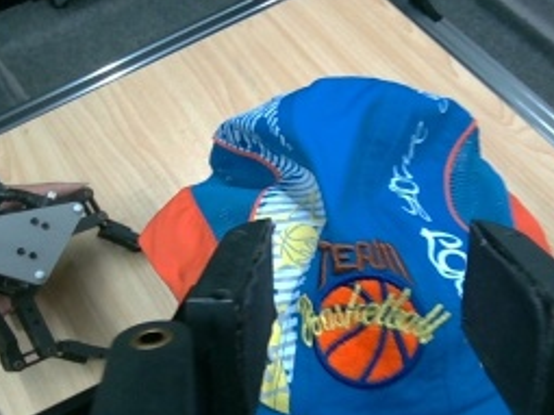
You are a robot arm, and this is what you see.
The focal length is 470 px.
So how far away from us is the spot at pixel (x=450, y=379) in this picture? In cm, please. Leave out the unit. 13.1
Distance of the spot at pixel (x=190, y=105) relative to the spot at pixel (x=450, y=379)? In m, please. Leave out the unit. 0.444
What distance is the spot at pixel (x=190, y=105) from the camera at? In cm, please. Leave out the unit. 52.2
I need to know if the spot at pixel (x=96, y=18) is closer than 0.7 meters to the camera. nope
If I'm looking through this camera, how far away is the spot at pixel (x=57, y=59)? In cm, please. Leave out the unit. 141.8
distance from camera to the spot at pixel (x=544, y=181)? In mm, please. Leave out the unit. 446
